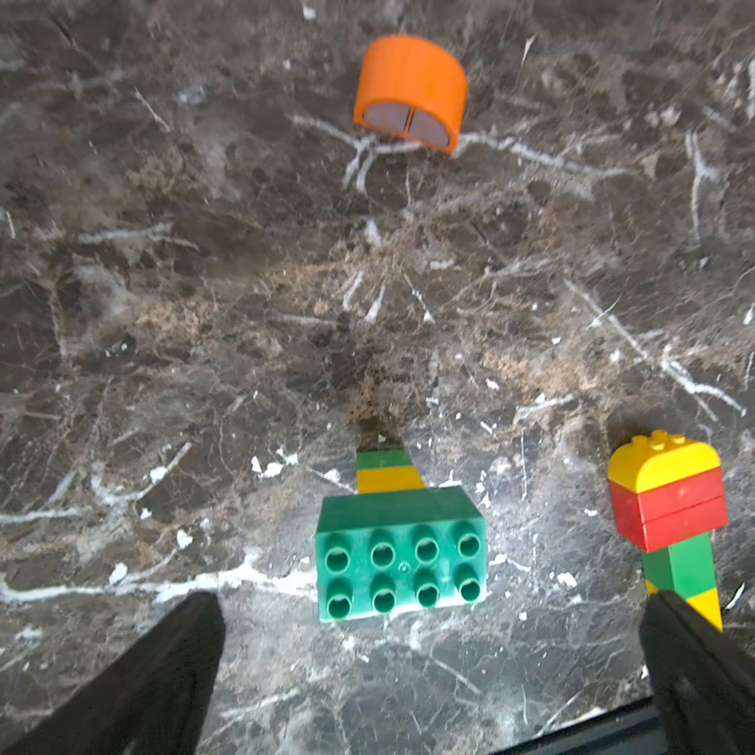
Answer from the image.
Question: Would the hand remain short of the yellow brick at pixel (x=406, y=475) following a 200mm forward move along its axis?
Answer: Nope

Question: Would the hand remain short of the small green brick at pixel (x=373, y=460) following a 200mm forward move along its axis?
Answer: Nope

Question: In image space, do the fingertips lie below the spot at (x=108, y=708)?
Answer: Nope.

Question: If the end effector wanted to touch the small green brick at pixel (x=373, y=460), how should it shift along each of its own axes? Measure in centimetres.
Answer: Move the gripper 3.2cm to the left, 6.5cm down and 14.0cm forward.

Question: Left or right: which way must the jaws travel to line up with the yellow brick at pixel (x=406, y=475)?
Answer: Hmm, left.

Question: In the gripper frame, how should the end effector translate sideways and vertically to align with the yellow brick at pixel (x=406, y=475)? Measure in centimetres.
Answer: To center the yellow brick at pixel (x=406, y=475) on the tool axis, the gripper moves 1.1cm to the left and 5.3cm down.

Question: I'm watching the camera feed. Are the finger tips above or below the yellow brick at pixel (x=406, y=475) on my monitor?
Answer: In the image, the finger tips are below the yellow brick at pixel (x=406, y=475).

